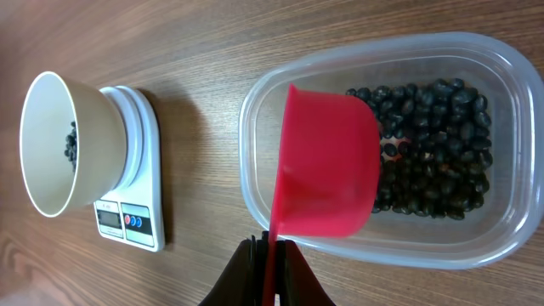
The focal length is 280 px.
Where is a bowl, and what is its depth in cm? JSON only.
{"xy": [49, 106], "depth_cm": 36.4}
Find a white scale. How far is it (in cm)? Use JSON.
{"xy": [127, 208], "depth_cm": 37.2}
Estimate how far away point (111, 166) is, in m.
0.315
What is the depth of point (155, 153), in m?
0.349
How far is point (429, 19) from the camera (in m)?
0.196
